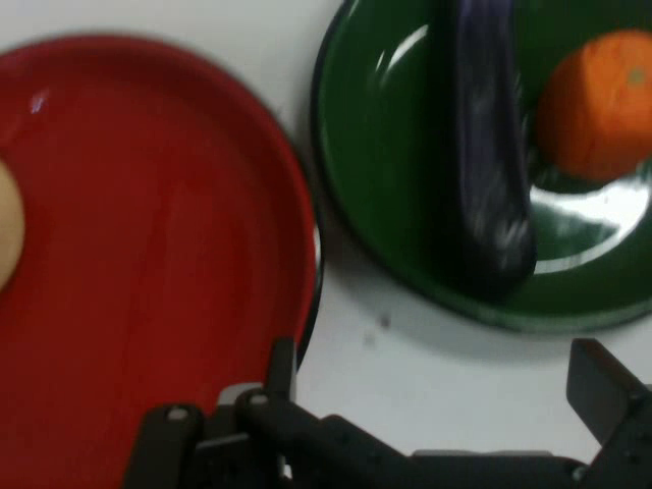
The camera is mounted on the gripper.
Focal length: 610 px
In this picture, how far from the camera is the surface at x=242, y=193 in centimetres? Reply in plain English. It's roughly 31.9 centimeters from the lens.
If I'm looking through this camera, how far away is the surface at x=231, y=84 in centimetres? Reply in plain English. That's 31.0 centimeters.
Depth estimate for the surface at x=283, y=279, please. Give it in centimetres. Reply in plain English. Close to 30.1 centimeters.
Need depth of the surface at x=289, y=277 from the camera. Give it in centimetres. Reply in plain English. About 29.8 centimeters from the camera.
